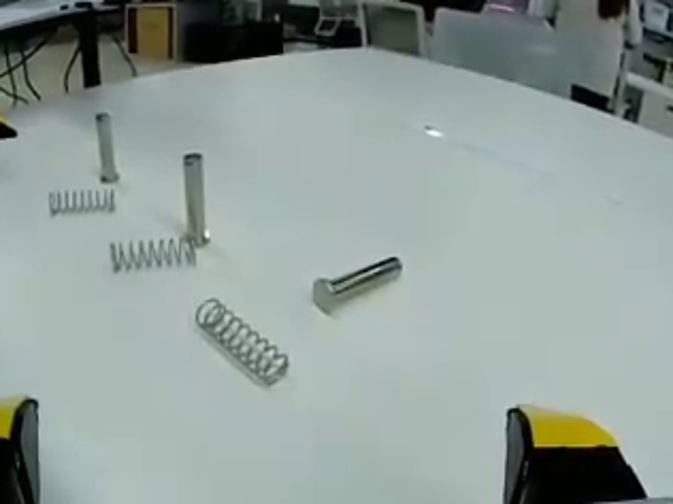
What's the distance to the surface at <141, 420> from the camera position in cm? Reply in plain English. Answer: Close to 16.5 cm.
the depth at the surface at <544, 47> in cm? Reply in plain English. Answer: It's roughly 114.2 cm from the lens.
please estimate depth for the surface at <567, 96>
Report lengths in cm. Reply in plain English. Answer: Around 116.5 cm.
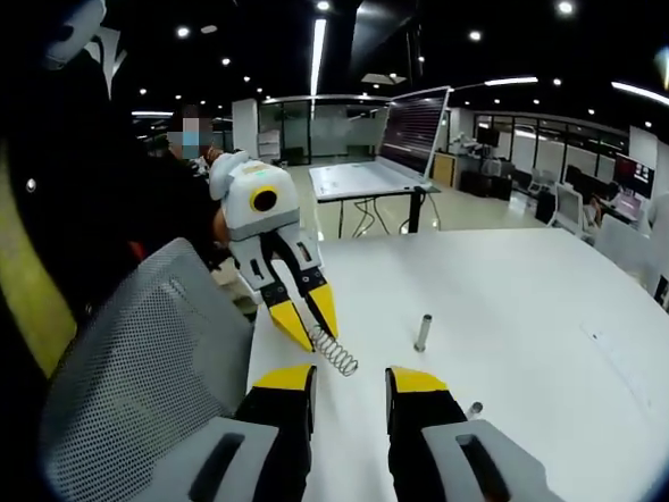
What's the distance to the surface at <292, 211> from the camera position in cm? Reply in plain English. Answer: Close to 24.0 cm.
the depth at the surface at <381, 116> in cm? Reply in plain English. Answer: It's roughly 533.1 cm from the lens.
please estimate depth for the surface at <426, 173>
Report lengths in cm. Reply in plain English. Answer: Around 48.3 cm.
